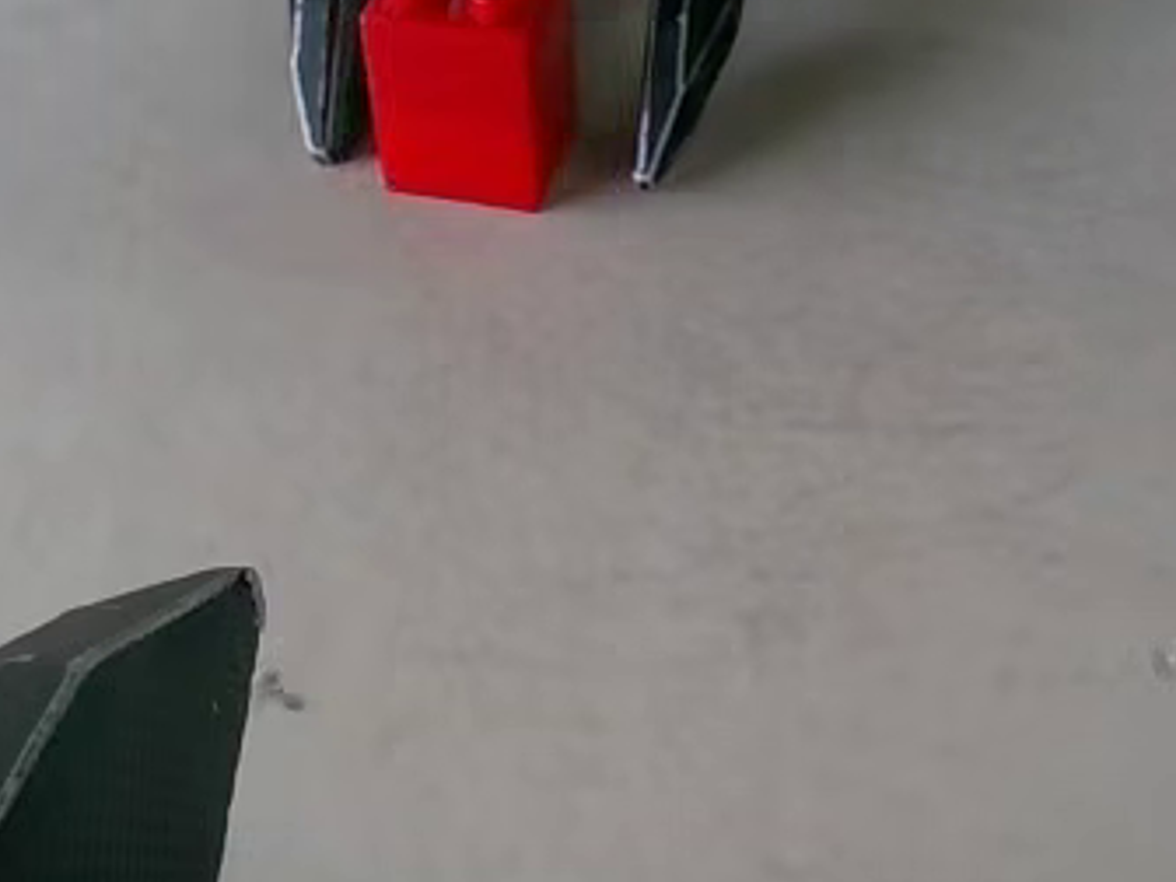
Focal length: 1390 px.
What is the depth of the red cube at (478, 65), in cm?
25.0
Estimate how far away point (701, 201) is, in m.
0.258
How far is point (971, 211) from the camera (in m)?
0.255
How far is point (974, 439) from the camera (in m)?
0.219
